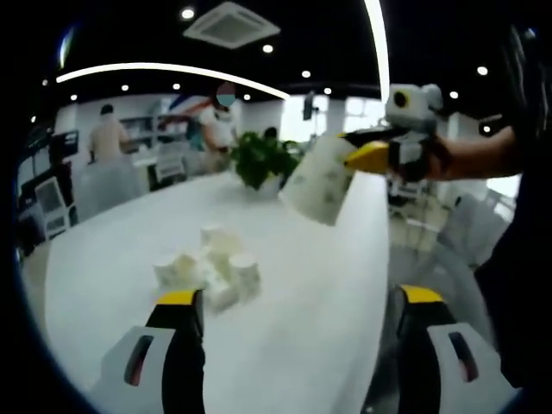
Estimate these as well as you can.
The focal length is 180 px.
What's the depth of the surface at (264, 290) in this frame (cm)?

35.4cm

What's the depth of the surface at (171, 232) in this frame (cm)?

50.5cm

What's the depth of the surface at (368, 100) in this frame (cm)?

442.4cm

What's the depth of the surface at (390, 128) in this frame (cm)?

21.8cm

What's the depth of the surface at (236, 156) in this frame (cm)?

77.2cm

